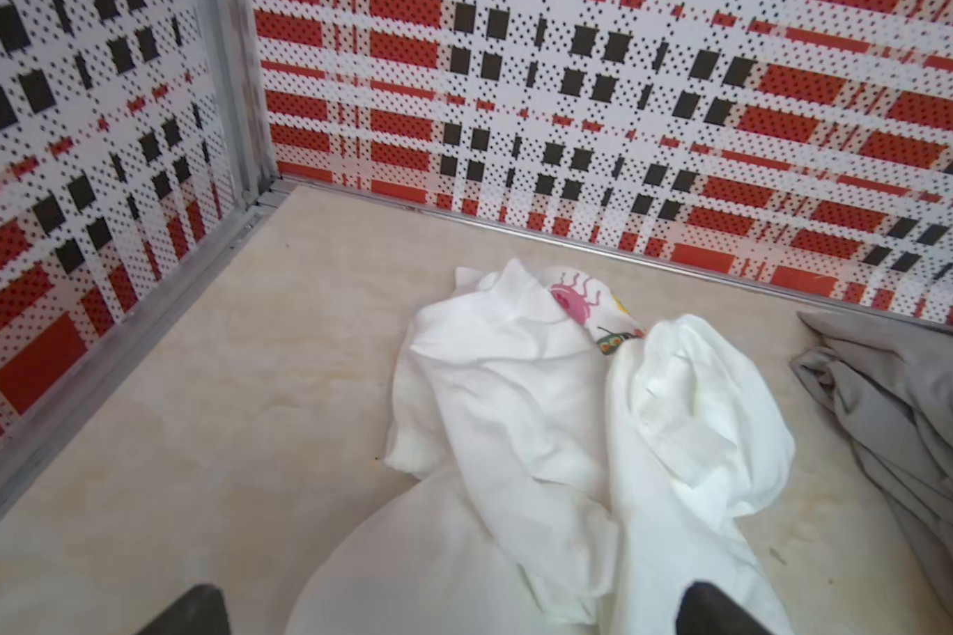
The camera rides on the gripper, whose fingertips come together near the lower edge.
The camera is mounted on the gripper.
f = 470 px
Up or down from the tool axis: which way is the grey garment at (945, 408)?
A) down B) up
A)
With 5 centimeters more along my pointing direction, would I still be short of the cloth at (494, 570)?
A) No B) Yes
B)
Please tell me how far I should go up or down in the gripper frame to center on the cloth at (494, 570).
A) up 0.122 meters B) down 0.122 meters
B)
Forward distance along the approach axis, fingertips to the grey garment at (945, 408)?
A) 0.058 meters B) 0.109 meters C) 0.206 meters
C)
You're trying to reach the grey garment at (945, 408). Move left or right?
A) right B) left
A)
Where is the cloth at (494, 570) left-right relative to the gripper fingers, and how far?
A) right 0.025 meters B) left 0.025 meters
A)
